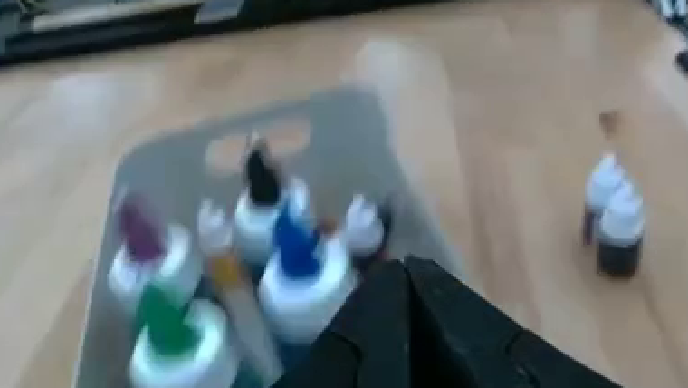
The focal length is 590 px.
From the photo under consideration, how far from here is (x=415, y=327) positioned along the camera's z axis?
0.088 meters

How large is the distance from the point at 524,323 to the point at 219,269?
0.152 metres

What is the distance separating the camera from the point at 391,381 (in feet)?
0.210

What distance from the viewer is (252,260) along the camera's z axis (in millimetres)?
217

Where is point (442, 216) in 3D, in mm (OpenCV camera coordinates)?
(60, 13, 357)

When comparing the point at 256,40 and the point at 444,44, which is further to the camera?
the point at 256,40

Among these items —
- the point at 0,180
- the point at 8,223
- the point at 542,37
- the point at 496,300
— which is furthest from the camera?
the point at 542,37

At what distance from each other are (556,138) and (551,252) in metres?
0.111

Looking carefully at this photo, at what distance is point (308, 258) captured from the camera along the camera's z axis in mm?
188

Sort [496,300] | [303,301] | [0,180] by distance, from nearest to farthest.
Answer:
1. [303,301]
2. [496,300]
3. [0,180]

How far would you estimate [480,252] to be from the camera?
32.8 cm

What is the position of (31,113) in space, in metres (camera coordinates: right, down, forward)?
(-0.312, -0.081, 0.579)

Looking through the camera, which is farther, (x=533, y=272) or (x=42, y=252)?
(x=42, y=252)

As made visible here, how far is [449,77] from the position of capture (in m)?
0.496

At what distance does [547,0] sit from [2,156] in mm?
542

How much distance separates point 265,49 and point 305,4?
8.1 cm

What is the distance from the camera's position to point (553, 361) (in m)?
0.068

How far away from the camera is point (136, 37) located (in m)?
0.674

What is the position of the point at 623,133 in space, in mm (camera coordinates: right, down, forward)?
(188, -41, 393)

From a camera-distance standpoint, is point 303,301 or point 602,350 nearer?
point 303,301

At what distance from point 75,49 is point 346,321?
0.711 metres

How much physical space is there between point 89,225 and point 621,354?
0.337 meters

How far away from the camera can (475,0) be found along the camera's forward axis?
2.051 ft
